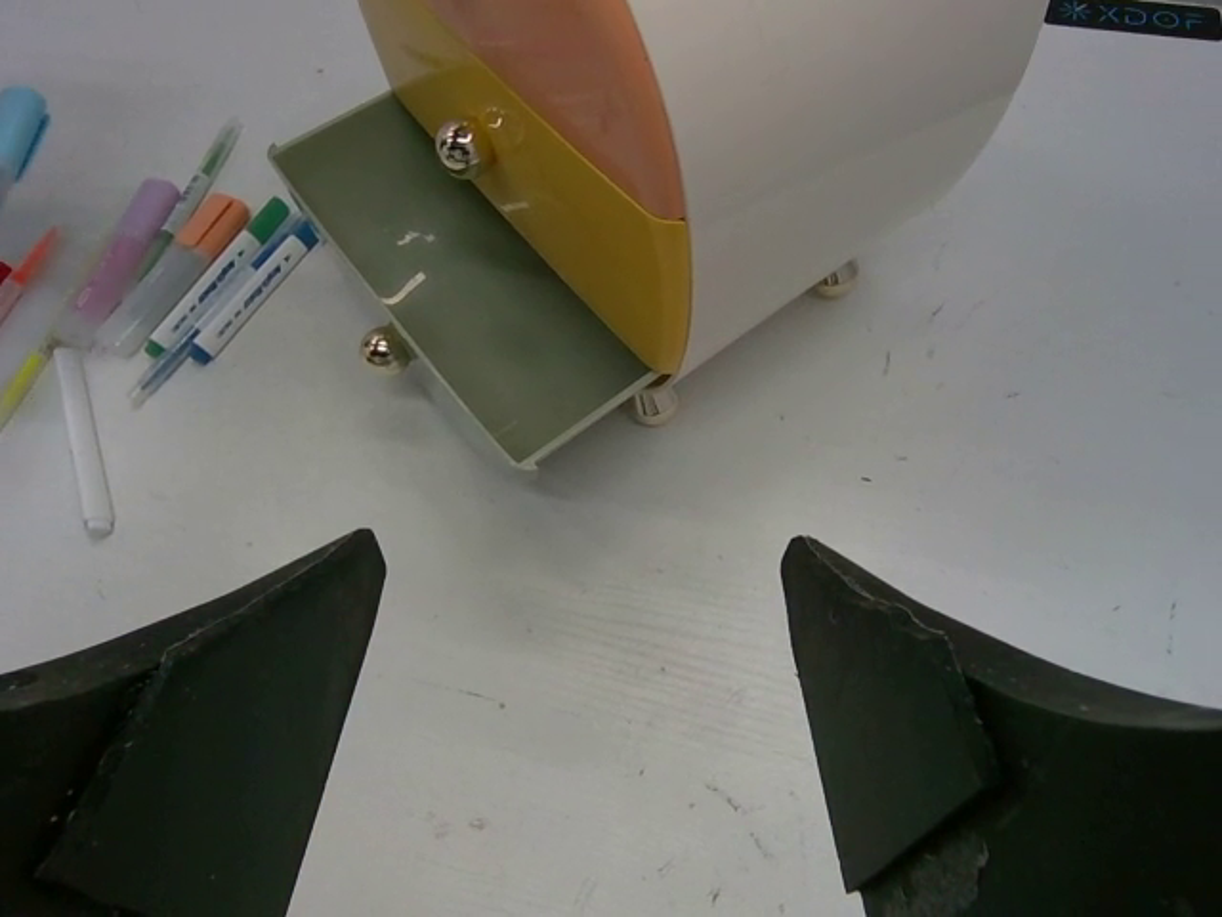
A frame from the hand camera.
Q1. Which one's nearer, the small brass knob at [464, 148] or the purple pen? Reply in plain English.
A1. Looks like the small brass knob.

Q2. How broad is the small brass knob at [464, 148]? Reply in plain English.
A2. 19 mm

